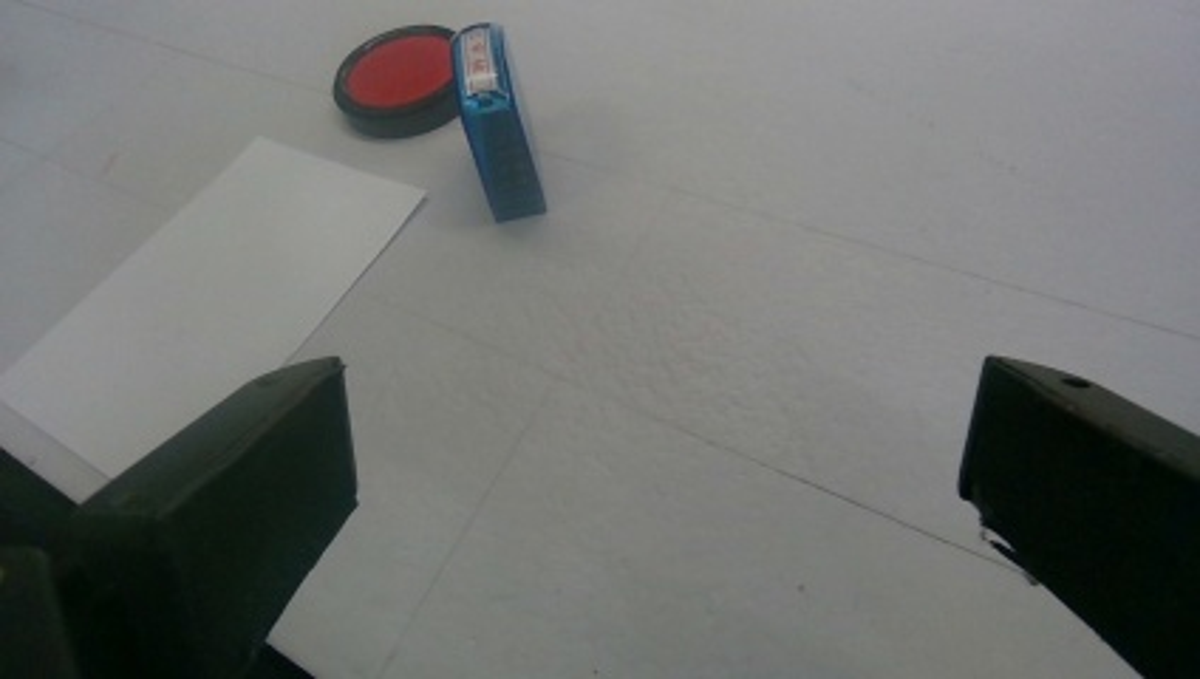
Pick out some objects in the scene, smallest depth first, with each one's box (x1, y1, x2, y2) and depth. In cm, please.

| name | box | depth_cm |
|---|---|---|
| white paper sheet | [0, 139, 425, 475] | 24.6 |
| red ink pad | [334, 25, 458, 139] | 28.4 |

